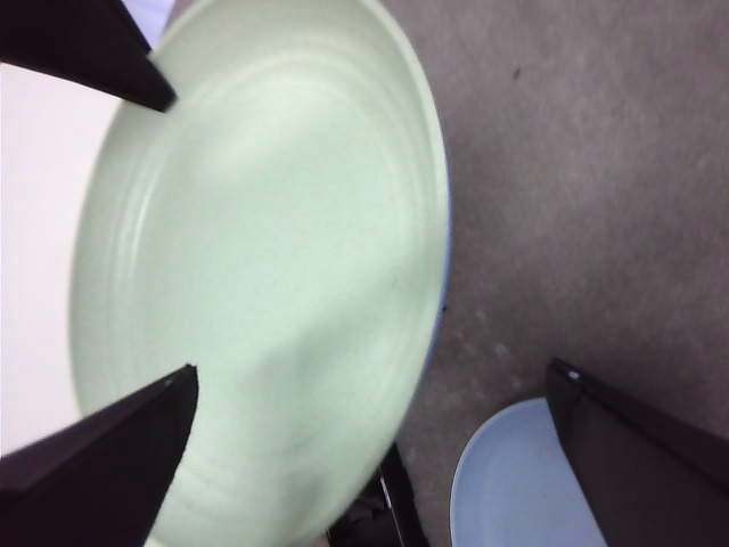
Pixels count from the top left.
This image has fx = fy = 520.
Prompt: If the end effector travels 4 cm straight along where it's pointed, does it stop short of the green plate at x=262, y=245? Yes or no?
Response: Yes.

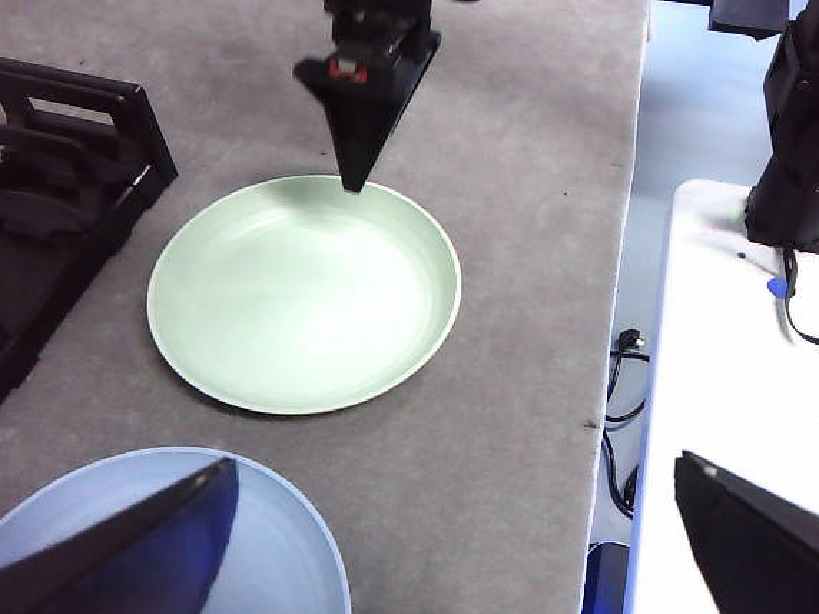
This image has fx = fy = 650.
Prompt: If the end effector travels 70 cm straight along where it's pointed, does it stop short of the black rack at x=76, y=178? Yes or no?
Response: No.

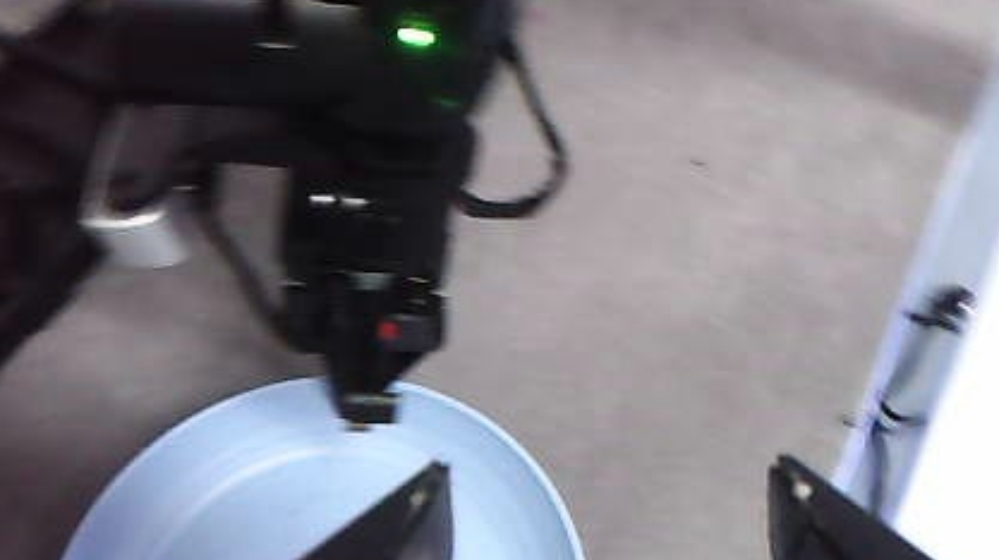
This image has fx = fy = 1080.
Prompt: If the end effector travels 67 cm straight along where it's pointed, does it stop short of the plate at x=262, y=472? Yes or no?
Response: No.

